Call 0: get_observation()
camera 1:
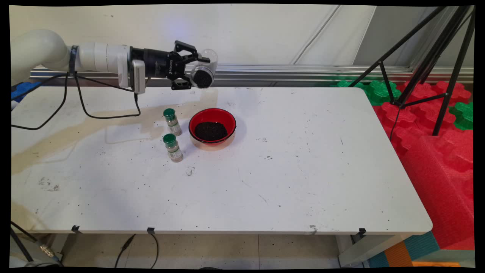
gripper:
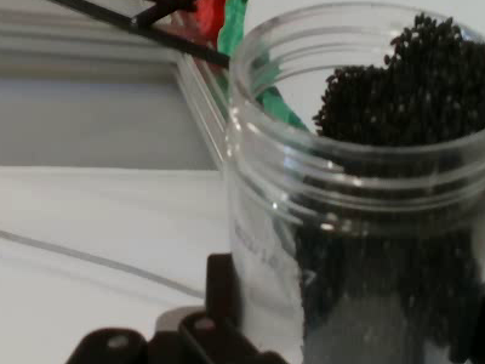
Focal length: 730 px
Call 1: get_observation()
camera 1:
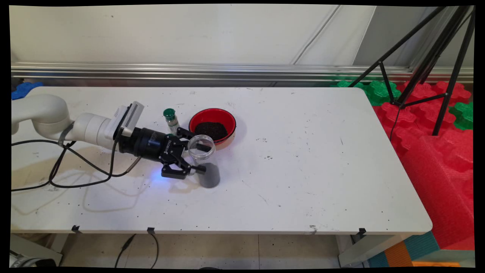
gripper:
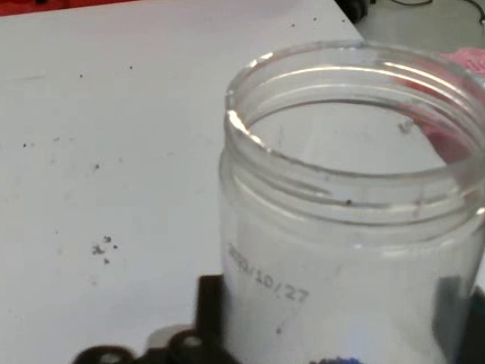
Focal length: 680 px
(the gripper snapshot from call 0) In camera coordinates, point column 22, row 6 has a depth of 1155 millimeters.
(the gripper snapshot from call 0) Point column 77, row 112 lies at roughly 1020 millimeters from the camera.
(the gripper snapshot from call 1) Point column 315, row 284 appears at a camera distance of 141 millimeters.
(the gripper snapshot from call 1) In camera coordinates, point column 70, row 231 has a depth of 416 millimeters.
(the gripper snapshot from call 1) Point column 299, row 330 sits 149 millimeters from the camera.
